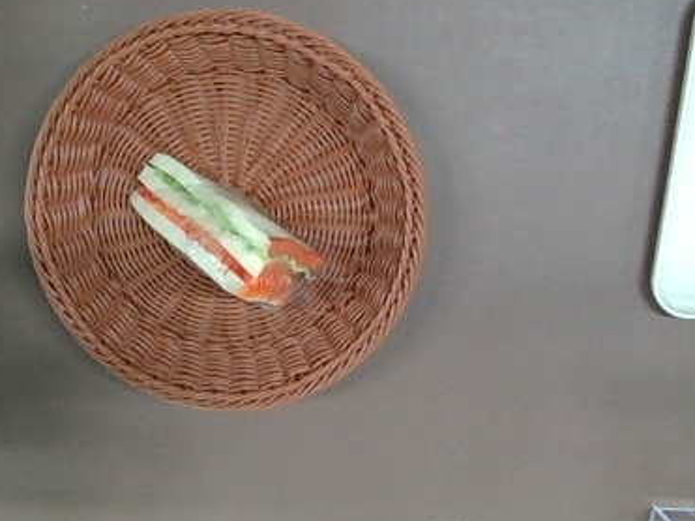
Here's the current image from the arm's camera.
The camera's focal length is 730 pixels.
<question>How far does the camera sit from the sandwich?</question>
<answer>483 mm, roughly.</answer>
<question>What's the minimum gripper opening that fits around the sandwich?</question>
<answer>Around 56 mm, I'd say.</answer>
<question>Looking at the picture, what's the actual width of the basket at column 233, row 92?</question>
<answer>roughly 293 mm</answer>
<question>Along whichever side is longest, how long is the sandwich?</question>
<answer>Around 144 mm, longest side.</answer>
